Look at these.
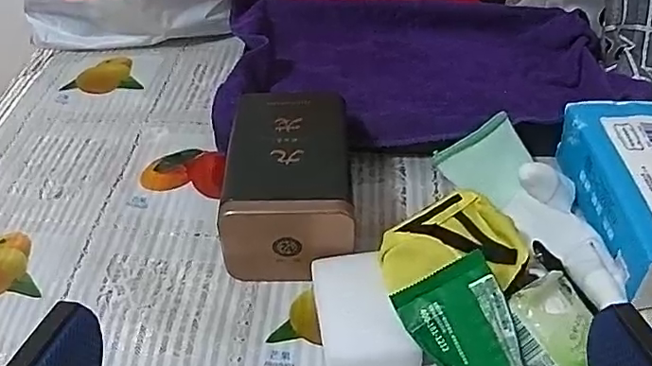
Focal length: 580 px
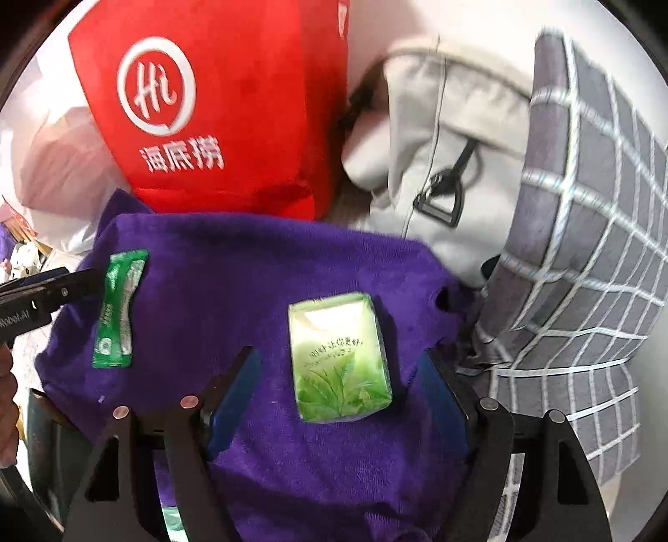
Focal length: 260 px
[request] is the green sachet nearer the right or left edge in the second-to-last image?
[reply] Right
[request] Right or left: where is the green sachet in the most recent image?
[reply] Left
